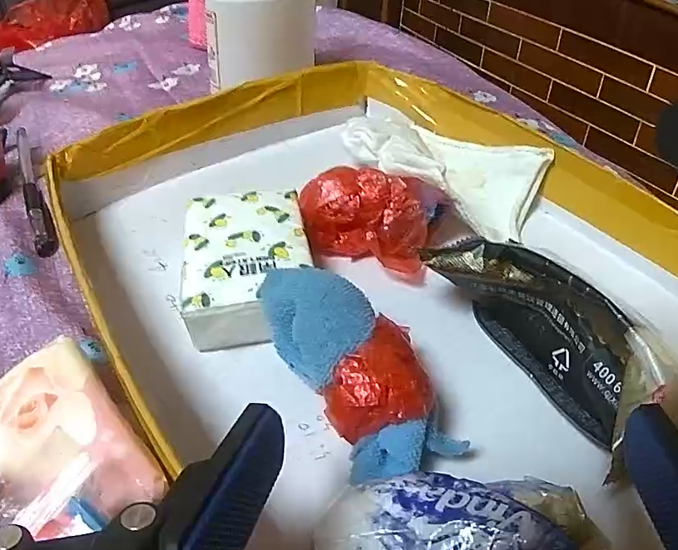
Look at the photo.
- distance camera the yellow-rimmed tray at pixel (324,85)
I need it in millimeters. Roughly is fine. Say it as you would aloud.
- Three hundred twenty-five millimetres
- What is the depth value of point (343,20) (millimeters)? Roughly is fine. Say it as you would aloud.
- Four hundred sixty-nine millimetres
- Checking: how far is point (618,259) from my camera right now (millimeters)? Roughly is fine. Say it as you would aloud.
- Two hundred thirty-seven millimetres
- Looking at this photo, would you say point (225,159) is nearer to the camera than point (470,385)?
- Nope
- Please tell me the depth of point (390,313) as seen from the camera. I need it in millimeters. Roughly is fine. Say it as you would aloud.
- Two hundred twelve millimetres
- I need the actual distance from point (549,100) to point (343,20), not the on-screen one. I need it in millimeters. Roughly is fine. Say it as you would aloud.
- Five hundred ninety millimetres
- Find the depth of point (549,100). I need it in millimeters. Roughly is fine. Say it as you would aloud.
- Eight hundred ninety-one millimetres
- Are the camera and point (183,508) more than 40 millimetres apart?
- Yep
